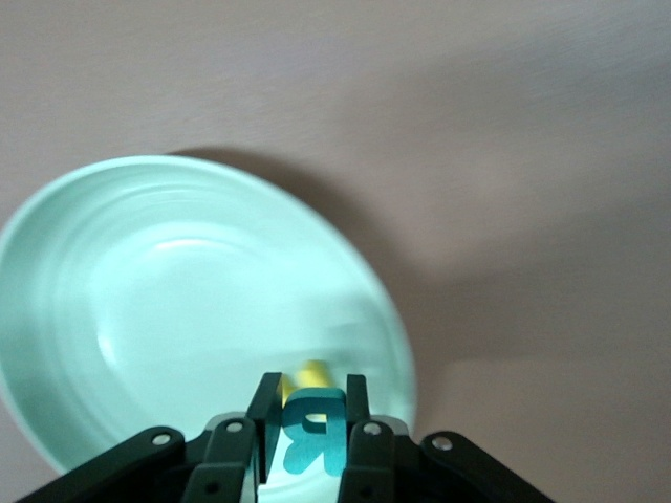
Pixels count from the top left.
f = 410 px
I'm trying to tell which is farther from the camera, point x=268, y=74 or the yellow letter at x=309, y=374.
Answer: the yellow letter at x=309, y=374
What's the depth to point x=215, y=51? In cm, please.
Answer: 16.3 cm
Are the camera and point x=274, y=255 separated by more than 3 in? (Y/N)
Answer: Y
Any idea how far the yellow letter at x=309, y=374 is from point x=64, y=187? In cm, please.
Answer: 13.0 cm
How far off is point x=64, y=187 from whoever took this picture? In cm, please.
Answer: 16.1 cm
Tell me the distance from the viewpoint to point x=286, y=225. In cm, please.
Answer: 16.9 cm
